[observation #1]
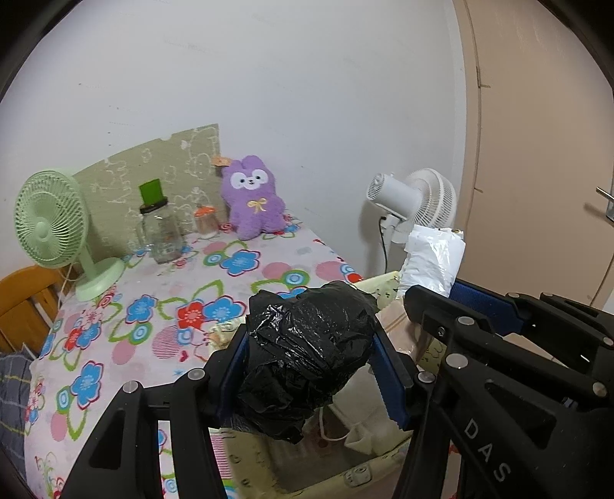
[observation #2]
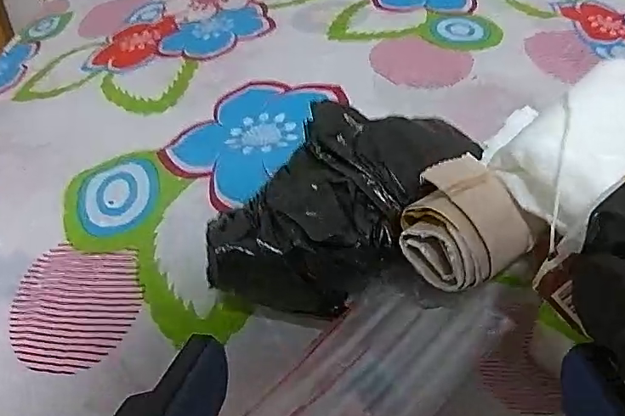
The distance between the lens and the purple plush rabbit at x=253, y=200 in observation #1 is 20 inches.
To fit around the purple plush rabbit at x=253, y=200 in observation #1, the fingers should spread 5 inches.
